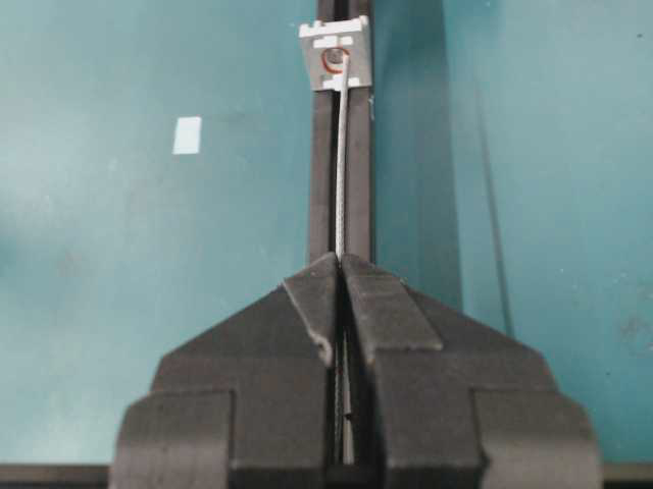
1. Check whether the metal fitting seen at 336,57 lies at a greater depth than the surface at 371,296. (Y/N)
Y
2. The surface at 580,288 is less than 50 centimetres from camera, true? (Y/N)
Y
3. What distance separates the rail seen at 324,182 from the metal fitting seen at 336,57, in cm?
4
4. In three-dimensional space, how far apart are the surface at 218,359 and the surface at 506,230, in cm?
16
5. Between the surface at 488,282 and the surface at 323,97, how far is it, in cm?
8
